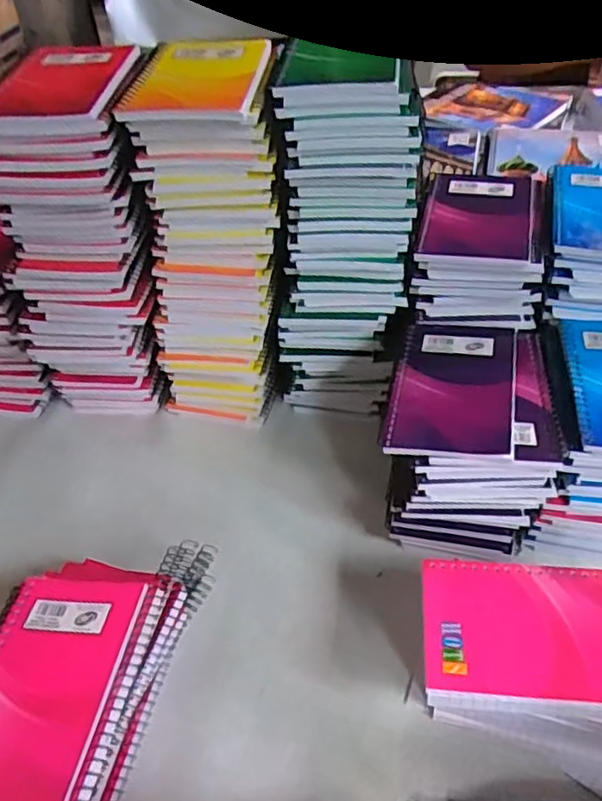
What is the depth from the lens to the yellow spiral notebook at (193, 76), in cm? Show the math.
Edge pixels: (116, 119), (271, 42)
Real size across the view ~ 11.7 cm
Apparent size = sqrt((271 - 116)**2 + (119 - 42)**2) = 173 px
Focal length ~ 630 px
Depth = focal length * real size / apparent size = 630 * 11.7 / 173 = 42.6 cm
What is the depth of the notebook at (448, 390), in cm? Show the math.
Edge pixels: (389, 393), (515, 393)
Real size across the view ~ 8.8 cm
Apparent size = 515 - 389 = 126 px
Depth = focal length * real size / apparent size = 630 * 8.8 / 126 = 44.0 cm
